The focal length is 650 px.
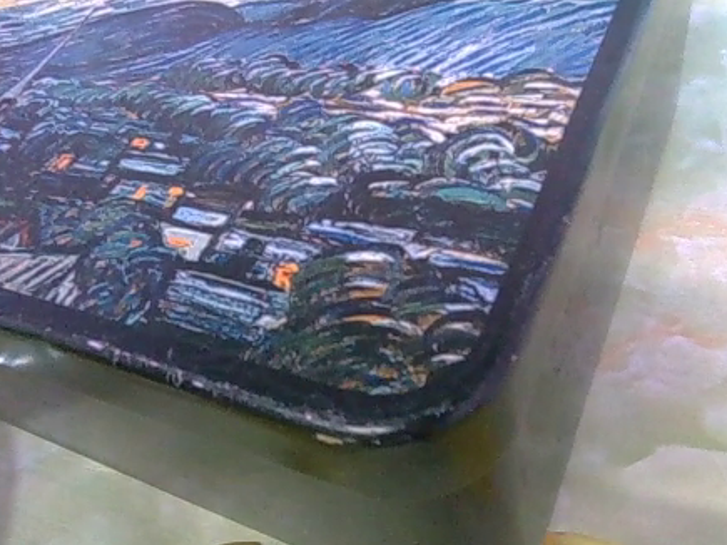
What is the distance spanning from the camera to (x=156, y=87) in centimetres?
11.2

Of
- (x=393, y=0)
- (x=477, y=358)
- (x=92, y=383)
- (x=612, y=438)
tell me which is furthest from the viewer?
(x=612, y=438)

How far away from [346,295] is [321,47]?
1.99 inches

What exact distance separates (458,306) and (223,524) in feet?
0.351

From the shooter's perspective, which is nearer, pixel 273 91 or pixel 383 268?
pixel 383 268

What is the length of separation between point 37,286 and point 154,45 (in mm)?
56

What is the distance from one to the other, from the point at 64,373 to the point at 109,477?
9.0 centimetres

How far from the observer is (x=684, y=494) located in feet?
0.419

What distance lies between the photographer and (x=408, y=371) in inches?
2.61

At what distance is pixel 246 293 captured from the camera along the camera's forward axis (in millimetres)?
77

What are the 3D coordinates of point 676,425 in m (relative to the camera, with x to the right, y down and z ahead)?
(0.069, 0.033, 0.137)

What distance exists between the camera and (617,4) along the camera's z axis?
3.73 inches

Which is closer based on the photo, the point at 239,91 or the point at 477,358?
the point at 477,358

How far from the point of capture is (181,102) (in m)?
0.107

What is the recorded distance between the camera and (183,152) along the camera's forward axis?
0.097 metres

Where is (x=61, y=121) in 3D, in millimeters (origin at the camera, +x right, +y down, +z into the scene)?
(-51, -25, 113)

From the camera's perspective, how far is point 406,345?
0.068 meters
